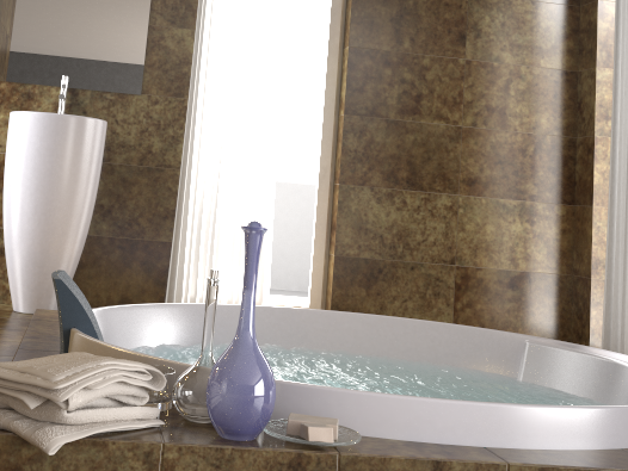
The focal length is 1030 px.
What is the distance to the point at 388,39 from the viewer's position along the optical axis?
212 inches

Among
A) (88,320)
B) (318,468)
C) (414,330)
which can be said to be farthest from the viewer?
(414,330)

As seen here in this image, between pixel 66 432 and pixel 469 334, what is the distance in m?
2.18

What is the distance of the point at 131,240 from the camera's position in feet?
16.9

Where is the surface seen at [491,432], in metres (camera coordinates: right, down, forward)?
(0.36, 0.39, 2.28)

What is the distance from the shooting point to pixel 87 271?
511cm

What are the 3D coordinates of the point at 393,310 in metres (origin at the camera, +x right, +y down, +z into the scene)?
(0.39, 0.36, 5.43)

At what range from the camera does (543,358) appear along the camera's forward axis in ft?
11.8

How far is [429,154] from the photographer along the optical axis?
545 centimetres

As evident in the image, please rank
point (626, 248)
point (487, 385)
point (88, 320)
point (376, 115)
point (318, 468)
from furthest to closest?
point (376, 115) → point (626, 248) → point (487, 385) → point (88, 320) → point (318, 468)

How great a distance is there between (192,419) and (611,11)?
400 centimetres

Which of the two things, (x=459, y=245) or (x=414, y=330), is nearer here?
(x=414, y=330)

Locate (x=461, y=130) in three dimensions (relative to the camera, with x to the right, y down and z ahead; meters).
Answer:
(0.77, -0.55, 5.48)

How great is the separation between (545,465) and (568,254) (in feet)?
11.7

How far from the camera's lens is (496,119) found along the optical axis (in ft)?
18.1

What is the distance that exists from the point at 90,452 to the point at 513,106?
3995 millimetres

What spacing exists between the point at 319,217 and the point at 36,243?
1500 mm

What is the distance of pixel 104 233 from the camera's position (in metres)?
5.11

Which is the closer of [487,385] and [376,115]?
[487,385]

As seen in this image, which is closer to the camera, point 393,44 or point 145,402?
point 145,402

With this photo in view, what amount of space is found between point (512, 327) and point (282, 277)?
2.68 m

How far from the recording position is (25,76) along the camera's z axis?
16.4 feet

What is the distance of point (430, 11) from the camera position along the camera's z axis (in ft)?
17.8
